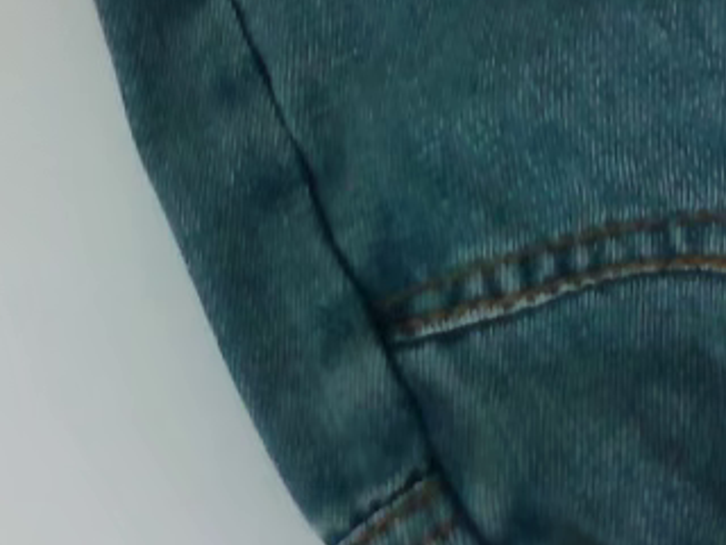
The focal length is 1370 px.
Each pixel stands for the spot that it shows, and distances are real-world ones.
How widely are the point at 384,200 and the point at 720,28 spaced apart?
0.206 ft

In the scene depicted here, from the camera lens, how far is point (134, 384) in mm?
256

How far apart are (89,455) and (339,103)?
0.081 metres

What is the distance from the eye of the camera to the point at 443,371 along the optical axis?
232 mm

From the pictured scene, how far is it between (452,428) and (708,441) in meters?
0.041

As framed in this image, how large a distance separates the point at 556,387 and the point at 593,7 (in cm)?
6.3

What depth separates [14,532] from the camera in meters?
0.263

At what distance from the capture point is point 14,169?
0.877ft

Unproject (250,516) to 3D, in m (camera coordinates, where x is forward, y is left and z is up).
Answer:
(0.246, 0.020, -0.043)

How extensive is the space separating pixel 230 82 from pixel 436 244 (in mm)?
50

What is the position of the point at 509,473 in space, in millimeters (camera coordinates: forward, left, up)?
(227, -24, -33)

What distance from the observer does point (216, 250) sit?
9.74 inches

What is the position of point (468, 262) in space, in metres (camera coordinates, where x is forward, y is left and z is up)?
(0.233, -0.018, 0.002)

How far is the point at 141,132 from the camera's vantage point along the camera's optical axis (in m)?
0.256

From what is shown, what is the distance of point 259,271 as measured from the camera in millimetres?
244

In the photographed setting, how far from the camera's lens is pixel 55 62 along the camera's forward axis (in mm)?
265

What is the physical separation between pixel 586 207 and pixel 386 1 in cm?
5.2

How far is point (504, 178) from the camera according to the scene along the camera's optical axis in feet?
0.759
